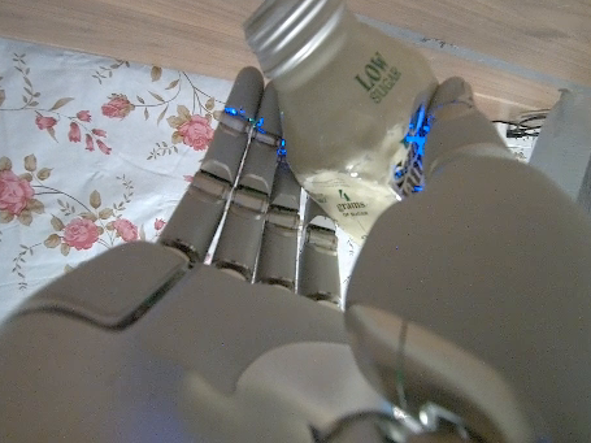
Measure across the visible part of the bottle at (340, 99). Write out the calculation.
Physical size ≈ 7.7 cm
Edge pixels: (253, 12), (417, 177)
Apparent size = √((417 − 253)² + (177 − 12)²) = 233 px
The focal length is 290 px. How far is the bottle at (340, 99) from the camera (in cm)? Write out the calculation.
Distance from the camera = focal length × physical size / apparent size = 290 × 7.7 / 233 = 9.6 cm
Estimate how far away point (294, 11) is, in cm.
9.3
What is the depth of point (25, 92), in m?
0.41
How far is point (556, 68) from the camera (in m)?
0.36
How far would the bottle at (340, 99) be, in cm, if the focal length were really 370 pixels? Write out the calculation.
Distance from the camera = focal length × physical size / apparent size = 370 × 7.7 / 233 = 12.2 cm
